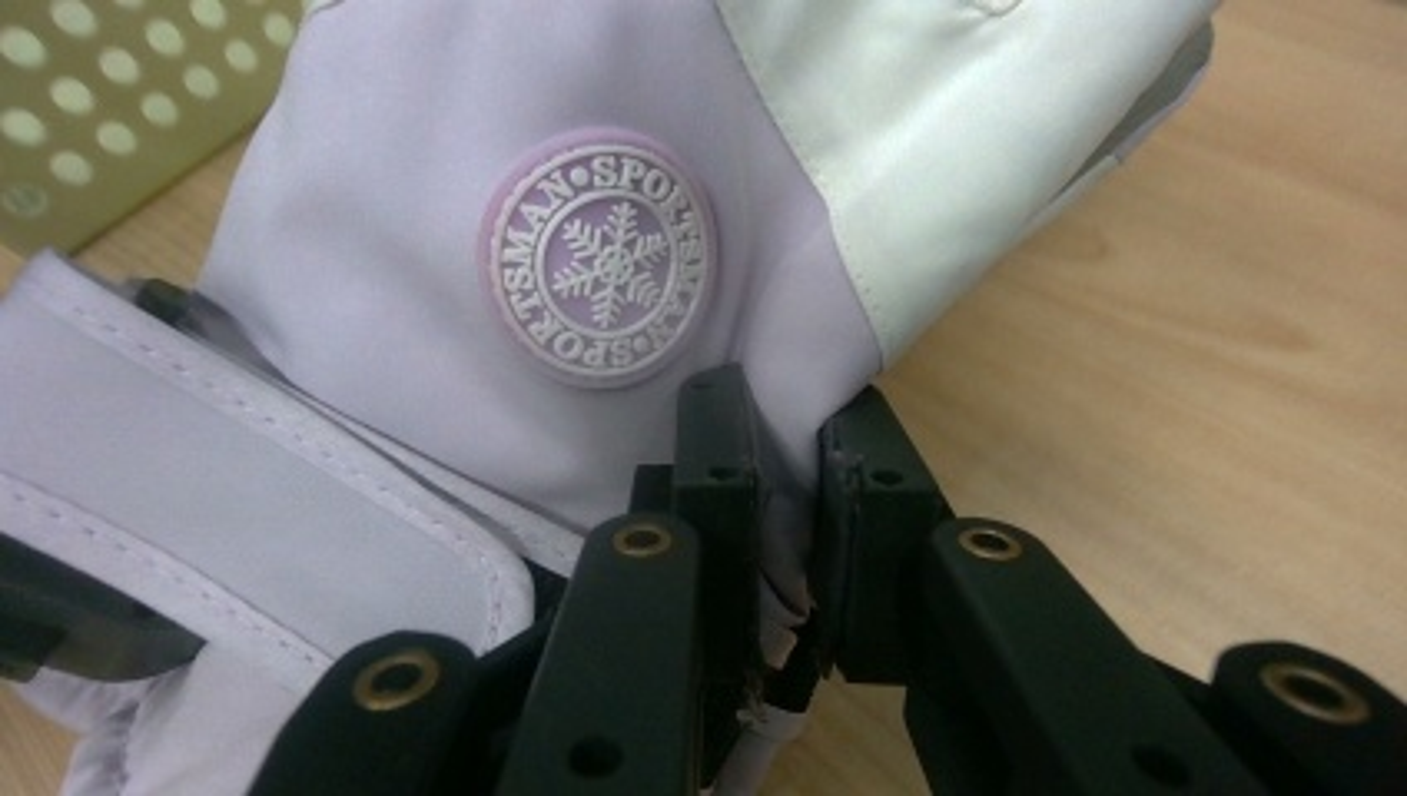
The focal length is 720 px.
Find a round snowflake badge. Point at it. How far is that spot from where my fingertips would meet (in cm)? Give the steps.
Where the fingertips would meet: pixel (759, 439), depth ≈ 11.2 cm
Round snowflake badge: pixel (598, 223), depth ≈ 8.9 cm
Ahead = object depth - fingertip depth = 8.9 - 11.2 = -2.3 cm
Right of the fingertips ≈ -2.2 cm
Down from the fingertips ≈ -2.8 cm
Total distance = √(ahead² + right² + down²) = √((-2.3)² + (-2.2)² + (-2.8)²) = 4.2 cm
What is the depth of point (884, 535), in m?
0.078
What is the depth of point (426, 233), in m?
0.089
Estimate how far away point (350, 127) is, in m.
0.087
